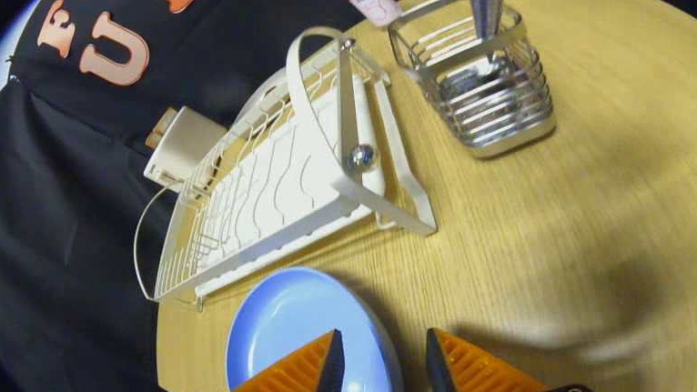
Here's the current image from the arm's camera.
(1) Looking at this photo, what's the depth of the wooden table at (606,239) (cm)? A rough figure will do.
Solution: The camera is 11 centimeters from the wooden table at (606,239).
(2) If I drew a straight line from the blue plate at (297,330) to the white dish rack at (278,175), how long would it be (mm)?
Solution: Approximately 223 millimeters.
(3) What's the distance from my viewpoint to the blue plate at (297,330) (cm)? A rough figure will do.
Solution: Looks like 22 centimeters.
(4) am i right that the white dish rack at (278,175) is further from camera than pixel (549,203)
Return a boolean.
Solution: true
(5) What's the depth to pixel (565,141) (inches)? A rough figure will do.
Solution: Somewhere near 6 inches.
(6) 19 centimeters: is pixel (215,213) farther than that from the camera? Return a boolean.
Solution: true
